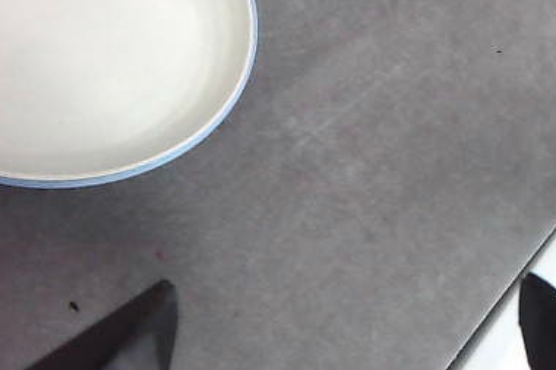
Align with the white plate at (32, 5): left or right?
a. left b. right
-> a. left
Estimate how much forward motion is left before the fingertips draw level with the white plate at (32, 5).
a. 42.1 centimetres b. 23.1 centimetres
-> b. 23.1 centimetres
